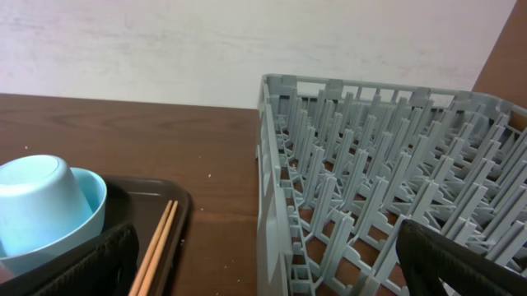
What distance is the chopsticks located at (156, 242) from the robot's fingertips, in cm? Answer in JSON.
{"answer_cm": 22.0}
